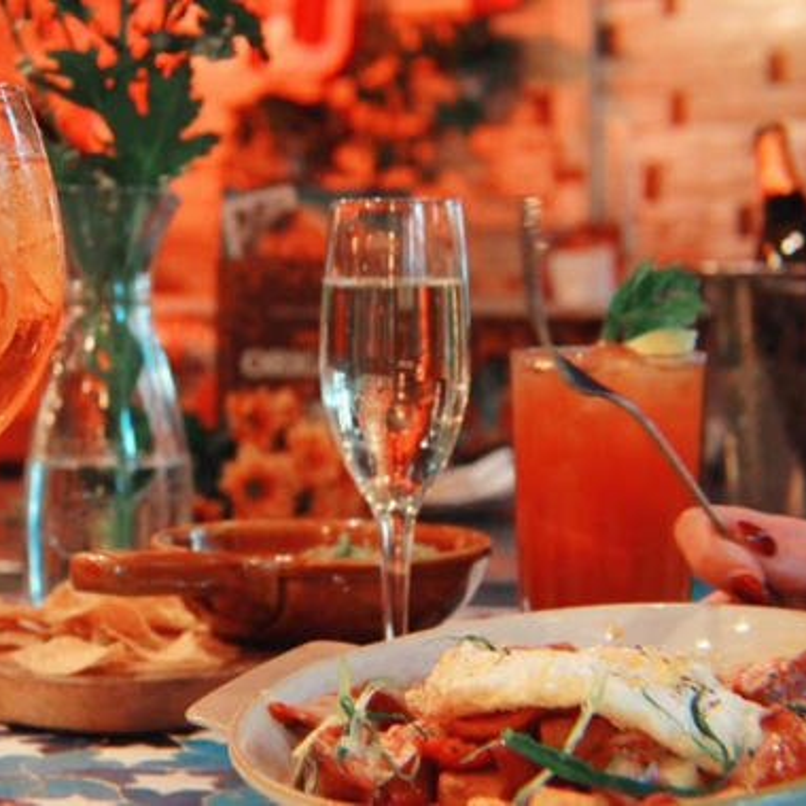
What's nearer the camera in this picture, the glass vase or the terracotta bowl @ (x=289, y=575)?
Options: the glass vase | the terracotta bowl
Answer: the terracotta bowl
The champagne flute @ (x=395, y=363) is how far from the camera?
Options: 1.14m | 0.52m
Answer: 1.14m
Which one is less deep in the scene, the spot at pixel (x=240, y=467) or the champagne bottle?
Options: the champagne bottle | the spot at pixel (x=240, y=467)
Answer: the spot at pixel (x=240, y=467)
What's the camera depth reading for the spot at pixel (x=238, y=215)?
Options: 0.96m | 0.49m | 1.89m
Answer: 1.89m
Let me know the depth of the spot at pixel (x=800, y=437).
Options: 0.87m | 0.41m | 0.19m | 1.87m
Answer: 1.87m
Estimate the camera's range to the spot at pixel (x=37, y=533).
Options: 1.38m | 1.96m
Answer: 1.38m
